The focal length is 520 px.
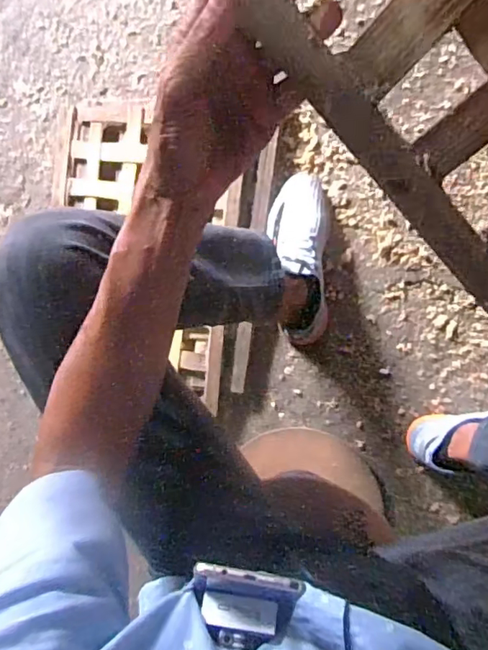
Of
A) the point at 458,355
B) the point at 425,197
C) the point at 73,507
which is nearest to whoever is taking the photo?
the point at 425,197

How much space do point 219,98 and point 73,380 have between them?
0.762 ft

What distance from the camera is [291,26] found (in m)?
0.289

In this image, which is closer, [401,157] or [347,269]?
[401,157]

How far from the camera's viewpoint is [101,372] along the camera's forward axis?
0.390m

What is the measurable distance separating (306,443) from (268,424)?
7.3 centimetres

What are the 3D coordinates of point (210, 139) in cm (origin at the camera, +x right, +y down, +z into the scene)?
(-2.3, -12.5, 34.7)

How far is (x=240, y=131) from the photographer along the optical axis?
0.352 meters

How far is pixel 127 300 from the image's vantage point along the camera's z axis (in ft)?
1.262

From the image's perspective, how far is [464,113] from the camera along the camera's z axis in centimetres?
28.1

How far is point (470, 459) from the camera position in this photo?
0.721m

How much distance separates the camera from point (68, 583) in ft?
1.001

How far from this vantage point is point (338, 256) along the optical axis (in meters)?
0.867

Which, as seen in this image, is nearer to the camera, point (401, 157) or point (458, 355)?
point (401, 157)

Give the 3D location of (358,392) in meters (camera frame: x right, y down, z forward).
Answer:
(0.198, 0.118, 0.893)

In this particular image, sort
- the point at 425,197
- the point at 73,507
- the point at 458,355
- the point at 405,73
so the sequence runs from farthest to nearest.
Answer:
1. the point at 458,355
2. the point at 73,507
3. the point at 425,197
4. the point at 405,73

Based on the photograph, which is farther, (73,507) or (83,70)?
(83,70)

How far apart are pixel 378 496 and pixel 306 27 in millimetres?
776

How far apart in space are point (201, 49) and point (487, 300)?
0.758 feet

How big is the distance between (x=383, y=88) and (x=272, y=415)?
2.259ft

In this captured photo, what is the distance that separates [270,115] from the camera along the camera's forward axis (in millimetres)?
351

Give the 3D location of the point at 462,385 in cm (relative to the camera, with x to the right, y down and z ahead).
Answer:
(36.8, 10.1, 86.7)

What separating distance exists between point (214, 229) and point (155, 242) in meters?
0.297
